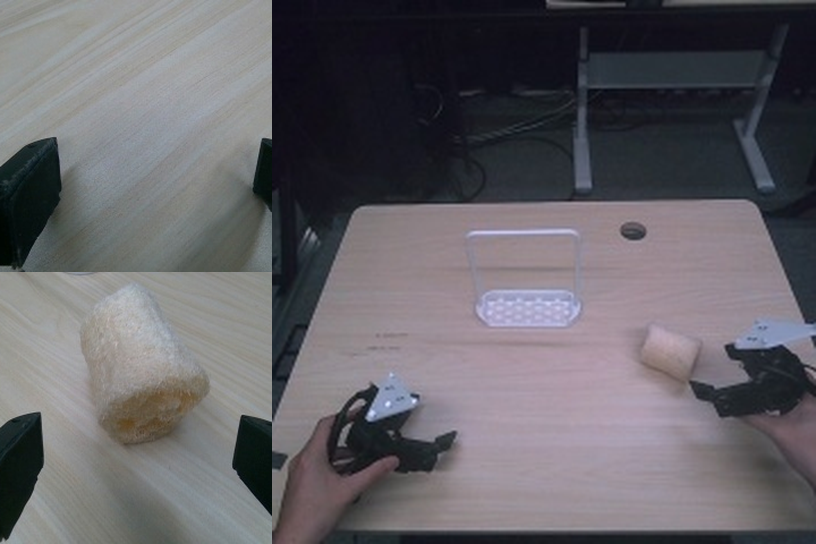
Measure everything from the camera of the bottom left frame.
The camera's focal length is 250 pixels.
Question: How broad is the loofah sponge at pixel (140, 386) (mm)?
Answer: Looks like 56 millimeters.

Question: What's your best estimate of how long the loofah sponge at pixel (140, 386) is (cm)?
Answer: My estimate is 8.7 centimeters.

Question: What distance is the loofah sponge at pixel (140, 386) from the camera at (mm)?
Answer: About 115 millimeters.

